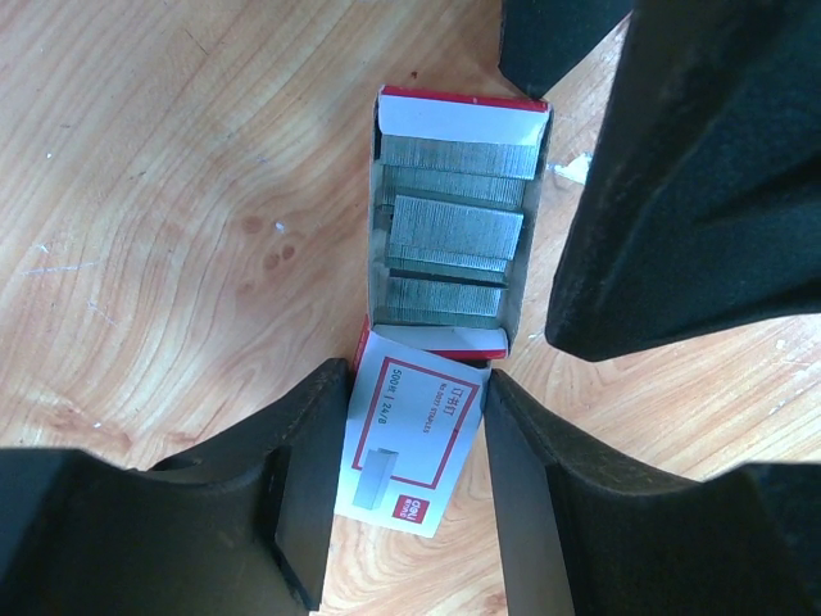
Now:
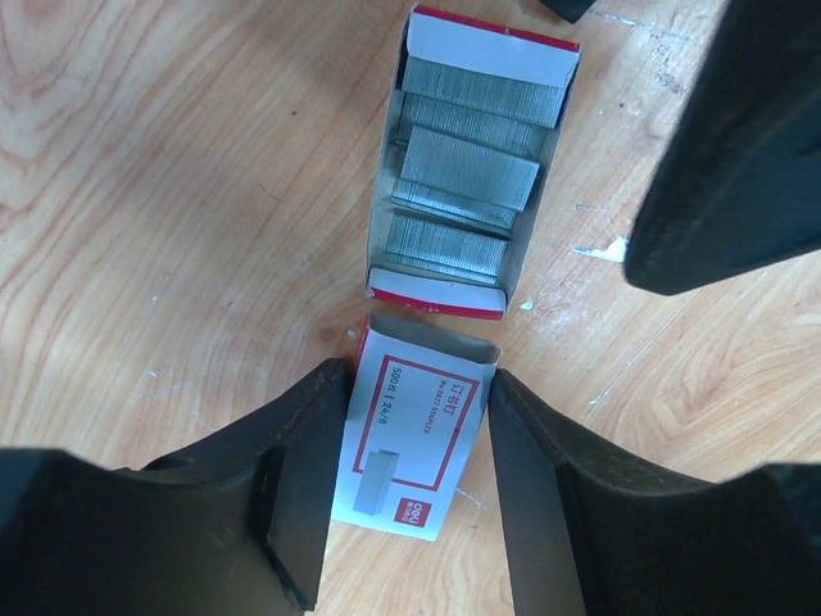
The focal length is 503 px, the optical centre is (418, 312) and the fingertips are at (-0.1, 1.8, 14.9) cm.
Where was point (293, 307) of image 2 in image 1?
[215, 187]
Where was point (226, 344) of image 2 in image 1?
[134, 222]
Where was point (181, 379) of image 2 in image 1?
[78, 258]
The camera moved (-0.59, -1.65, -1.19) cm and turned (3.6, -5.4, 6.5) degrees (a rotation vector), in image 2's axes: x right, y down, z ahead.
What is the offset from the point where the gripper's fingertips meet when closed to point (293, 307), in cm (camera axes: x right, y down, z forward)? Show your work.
In image 1: (215, 187)
Lens distortion: small
Without the rotation = (215, 187) rotated by (-3.6, 5.4, -6.5) degrees = (260, 244)
Disparity in y = 244 − 307 = -63 px
Pixels from centre = 244 − 312 = -68 px
Depth = (focal length × move down − pixels from centre × move ahead) ÷ disparity = (503 × (-1.65) − (-68) × (-1.19)) ÷ (-63) = (-829.95 − 80.92) ÷ (-63) = -910.87 ÷ (-63) = 14.5 cm
Right of the camera = (x − centre x) × depth ÷ focal length = (293 − 418) × 14.5 ÷ 503 = -3.6 cm
Down from the camera = (y − centre y) × depth ÷ focal length = (307 − 312) × 14.5 ÷ 503 = -0.1 cm
From the fingertips = (right, down, depth) − fingertips = (-3.6, -0.1, 14.5) − (-0.1, 1.8, 14.9) = (-3.5, -1.9, -0.4) cm
Between the fingers? maybe
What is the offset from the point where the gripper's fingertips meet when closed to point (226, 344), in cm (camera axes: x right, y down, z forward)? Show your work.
In image 1: (134, 222)
Lens distortion: small
Without the rotation = (134, 222) rotated by (-3.6, 5.4, -6.5) degrees = (189, 286)
Disparity in y = 286 − 344 = -58 px
Pixels from centre = 286 − 312 = -26 px
Depth = (focal length × move down − pixels from centre × move ahead) ÷ disparity = (503 × (-1.65) − (-26) × (-1.19)) ÷ (-58) = (-829.95 − 30.94) ÷ (-58) = -860.89 ÷ (-58) = 14.8 cm
Right of the camera = (x − centre x) × depth ÷ focal length = (226 − 418) × 14.8 ÷ 503 = -5.6 cm
Down from the camera = (y − centre y) × depth ÷ focal length = (344 − 312) × 14.8 ÷ 503 = 0.9 cm
From the fingertips = (right, down, depth) − fingertips = (-5.6, 0.9, 14.8) − (-0.1, 1.8, 14.9) = (-5.5, -0.9, -0.1) cm
Between the fingers? no
